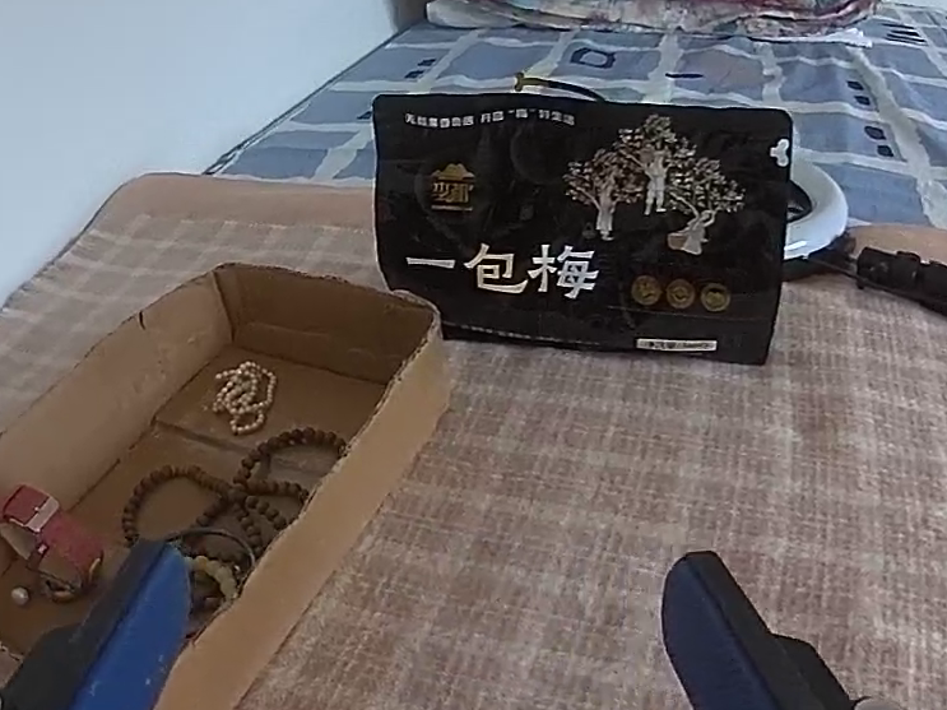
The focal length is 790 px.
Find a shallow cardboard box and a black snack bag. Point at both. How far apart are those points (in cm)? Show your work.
Shallow cardboard box: at (357, 361), depth: about 45.2 cm
Black snack bag: at (576, 223), depth: about 43.1 cm
Gap in the image plane: about 14.6 cm
Depth gap = 45.2 - 43.1 = 2.1 cm
Straight-line distance = sqrt(gap in the image plane^2 + depth gap^2) = sqrt(14.6^2 + 2.1^2) = 14.8 cm
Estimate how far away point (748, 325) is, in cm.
41.4
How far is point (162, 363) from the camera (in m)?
0.45
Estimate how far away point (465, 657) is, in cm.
30.6
